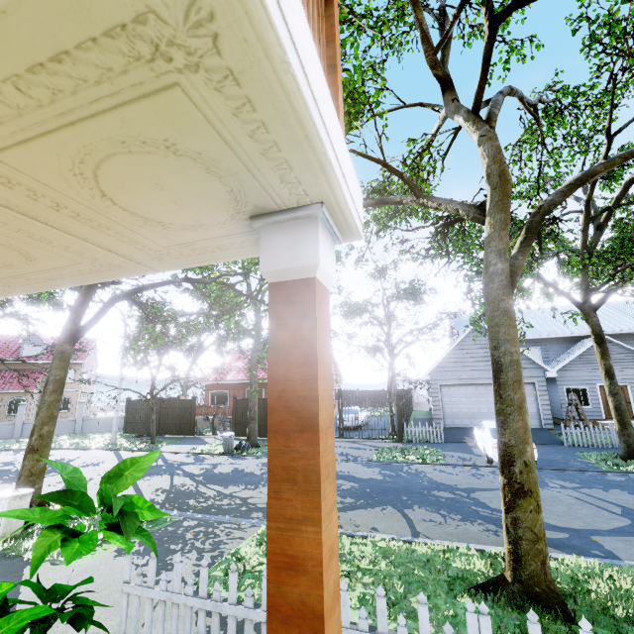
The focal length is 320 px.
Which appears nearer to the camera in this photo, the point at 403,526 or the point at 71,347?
the point at 403,526

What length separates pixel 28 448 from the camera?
29.4 ft

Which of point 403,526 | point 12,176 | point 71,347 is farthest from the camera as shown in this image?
point 71,347

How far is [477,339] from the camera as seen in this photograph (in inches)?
746

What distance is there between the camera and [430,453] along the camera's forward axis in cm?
1460

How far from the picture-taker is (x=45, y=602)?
84.2 inches

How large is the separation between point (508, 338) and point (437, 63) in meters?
6.59

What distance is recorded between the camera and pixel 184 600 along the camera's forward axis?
11.8ft

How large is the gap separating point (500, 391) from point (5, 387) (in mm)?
41012

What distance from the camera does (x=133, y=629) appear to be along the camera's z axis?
3.73 m

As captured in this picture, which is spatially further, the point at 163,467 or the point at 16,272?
the point at 163,467

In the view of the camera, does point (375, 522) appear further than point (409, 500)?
No

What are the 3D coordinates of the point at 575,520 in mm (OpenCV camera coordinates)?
(6093, 4806, 7484)

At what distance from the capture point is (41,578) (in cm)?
551

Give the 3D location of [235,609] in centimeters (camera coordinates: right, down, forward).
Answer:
(-88, 314, 340)

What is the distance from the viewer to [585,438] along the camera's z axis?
16.3m

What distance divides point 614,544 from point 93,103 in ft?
32.7

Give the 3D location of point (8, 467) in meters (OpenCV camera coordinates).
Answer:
(-14.18, 6.89, 14.56)

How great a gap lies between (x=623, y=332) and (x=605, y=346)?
13.8 meters

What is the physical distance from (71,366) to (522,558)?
41.6 metres

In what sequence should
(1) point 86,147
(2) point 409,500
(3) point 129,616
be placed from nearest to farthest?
(1) point 86,147 → (3) point 129,616 → (2) point 409,500

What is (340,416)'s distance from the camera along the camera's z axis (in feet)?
61.7

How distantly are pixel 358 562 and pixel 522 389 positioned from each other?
164 inches
